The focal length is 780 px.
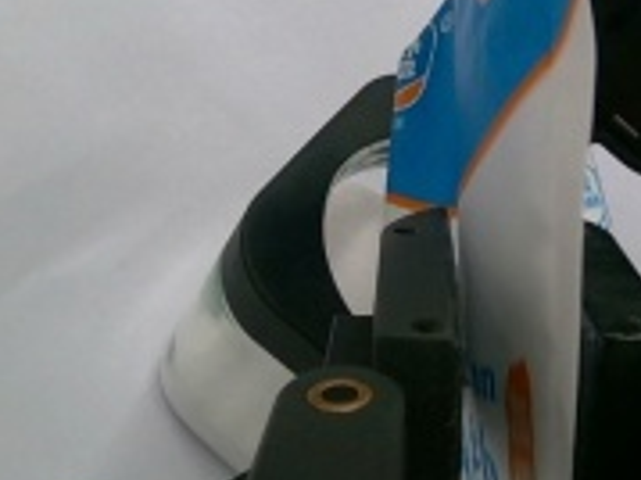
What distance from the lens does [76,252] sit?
0.704ft

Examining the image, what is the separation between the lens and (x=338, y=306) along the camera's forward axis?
0.140m

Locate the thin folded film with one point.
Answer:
[513, 374]

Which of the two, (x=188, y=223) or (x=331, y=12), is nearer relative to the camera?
(x=188, y=223)

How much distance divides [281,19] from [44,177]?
0.105m

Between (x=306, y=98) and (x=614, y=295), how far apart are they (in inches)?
7.82

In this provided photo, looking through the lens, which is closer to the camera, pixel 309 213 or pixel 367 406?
pixel 367 406

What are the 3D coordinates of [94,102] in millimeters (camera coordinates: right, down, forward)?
(-65, -40, 239)

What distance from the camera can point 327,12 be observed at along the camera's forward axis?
0.292 metres

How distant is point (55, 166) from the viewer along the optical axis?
22.4 centimetres

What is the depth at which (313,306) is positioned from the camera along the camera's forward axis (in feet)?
0.454

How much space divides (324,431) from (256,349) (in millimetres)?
81

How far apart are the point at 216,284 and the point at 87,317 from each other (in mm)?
70

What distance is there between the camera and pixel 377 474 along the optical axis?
0.063 m

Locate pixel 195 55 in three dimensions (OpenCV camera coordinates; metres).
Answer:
(-0.040, -0.060, 0.261)

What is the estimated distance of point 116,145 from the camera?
235 millimetres

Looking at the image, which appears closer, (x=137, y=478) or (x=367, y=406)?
(x=367, y=406)

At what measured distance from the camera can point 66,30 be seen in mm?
247
